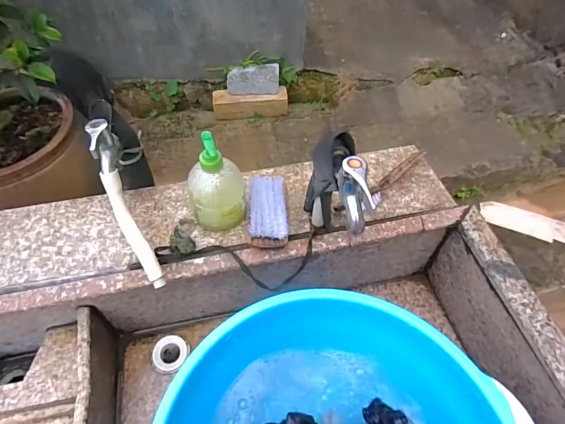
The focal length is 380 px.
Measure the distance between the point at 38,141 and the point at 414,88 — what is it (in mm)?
1268

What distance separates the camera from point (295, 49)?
1329 millimetres

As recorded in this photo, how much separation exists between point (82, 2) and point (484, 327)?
131.9 centimetres

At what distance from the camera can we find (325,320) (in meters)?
0.692

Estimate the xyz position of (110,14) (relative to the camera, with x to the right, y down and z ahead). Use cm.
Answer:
(-53.0, -60.8, 115.3)

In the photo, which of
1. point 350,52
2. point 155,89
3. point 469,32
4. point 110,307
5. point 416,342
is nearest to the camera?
point 416,342

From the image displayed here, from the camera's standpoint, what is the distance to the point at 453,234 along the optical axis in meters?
0.649

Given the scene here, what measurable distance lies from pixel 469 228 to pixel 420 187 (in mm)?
105

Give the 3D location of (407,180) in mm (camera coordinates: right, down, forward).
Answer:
(215, -54, 675)

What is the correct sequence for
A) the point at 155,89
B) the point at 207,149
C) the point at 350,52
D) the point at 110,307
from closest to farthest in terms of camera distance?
the point at 207,149, the point at 110,307, the point at 155,89, the point at 350,52

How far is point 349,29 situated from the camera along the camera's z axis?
1.609 meters

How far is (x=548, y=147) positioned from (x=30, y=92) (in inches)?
64.06

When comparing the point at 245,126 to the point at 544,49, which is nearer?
the point at 245,126

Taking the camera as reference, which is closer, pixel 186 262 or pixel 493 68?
pixel 186 262

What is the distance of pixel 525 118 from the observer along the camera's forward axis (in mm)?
1485

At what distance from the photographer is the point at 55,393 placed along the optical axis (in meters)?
0.537

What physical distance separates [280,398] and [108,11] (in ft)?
3.883

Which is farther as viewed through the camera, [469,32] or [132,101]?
[469,32]

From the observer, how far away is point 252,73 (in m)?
1.323

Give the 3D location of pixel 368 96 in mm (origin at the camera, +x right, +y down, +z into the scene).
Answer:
(318, -430, 1447)

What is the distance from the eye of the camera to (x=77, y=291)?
1.774ft

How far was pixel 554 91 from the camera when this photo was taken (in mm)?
1566

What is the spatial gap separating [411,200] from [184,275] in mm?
387
